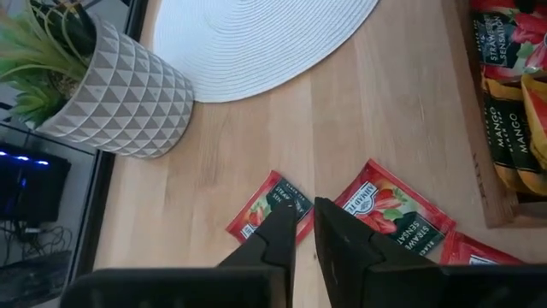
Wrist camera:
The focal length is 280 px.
In the tool frame, the loose red sachets @ (388,209) is offset from the fingertips by 76 millimeters right, 54 millimeters down and 90 millimeters forward.
